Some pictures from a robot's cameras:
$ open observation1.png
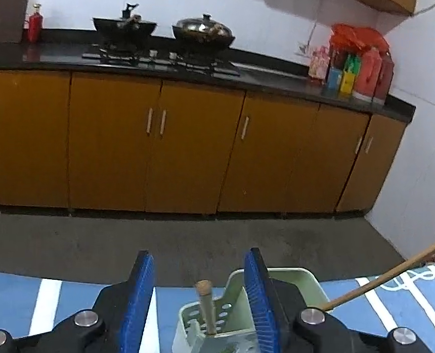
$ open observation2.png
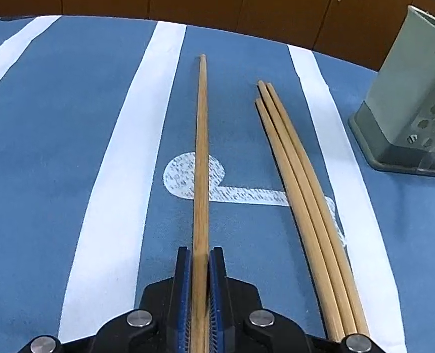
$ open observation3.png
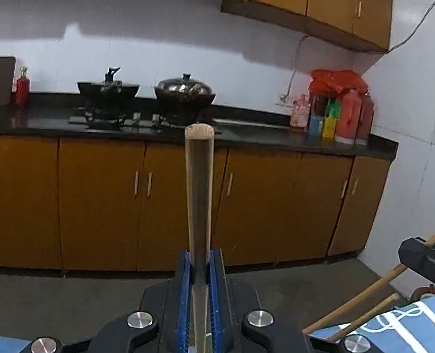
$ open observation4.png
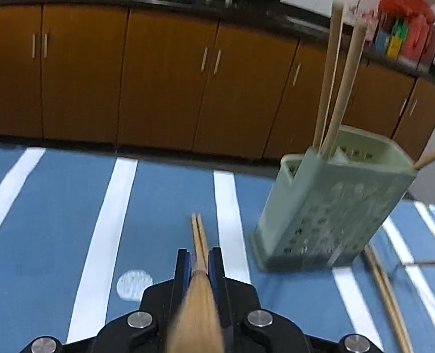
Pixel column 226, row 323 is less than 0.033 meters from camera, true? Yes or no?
No
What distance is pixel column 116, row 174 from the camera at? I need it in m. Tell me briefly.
The camera is 0.38 meters from pixel column 116, row 174.
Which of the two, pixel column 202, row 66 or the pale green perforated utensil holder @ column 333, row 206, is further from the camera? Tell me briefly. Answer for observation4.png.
Pixel column 202, row 66 sits farther back.
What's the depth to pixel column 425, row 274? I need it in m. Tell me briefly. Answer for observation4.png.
It's 0.36 meters away.
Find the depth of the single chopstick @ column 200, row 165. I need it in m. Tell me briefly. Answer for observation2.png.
It's roughly 0.16 meters from the lens.
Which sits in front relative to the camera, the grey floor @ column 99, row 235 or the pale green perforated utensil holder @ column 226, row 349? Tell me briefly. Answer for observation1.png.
The pale green perforated utensil holder is closer.
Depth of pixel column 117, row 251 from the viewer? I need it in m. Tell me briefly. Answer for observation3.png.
That's 1.43 meters.
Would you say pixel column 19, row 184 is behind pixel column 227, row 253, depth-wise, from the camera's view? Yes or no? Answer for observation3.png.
No
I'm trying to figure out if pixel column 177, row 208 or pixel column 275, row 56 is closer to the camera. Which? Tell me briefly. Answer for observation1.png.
Going with pixel column 177, row 208.
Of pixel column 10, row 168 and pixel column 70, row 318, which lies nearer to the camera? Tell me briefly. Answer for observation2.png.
Pixel column 70, row 318 is the nearer one.
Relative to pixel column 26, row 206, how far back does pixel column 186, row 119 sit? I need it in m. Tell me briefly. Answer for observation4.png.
1.17 meters, approximately.
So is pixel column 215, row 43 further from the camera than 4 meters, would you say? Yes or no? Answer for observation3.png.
No
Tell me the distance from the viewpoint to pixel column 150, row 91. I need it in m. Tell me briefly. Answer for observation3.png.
Estimated at 1.78 meters.
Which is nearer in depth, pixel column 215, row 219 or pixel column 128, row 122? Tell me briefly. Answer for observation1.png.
It looks like pixel column 128, row 122 is nearer.
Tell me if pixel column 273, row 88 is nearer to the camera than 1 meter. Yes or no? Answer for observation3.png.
No
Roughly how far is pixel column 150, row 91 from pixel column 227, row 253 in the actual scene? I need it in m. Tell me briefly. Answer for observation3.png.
Estimated: 1.03 meters.
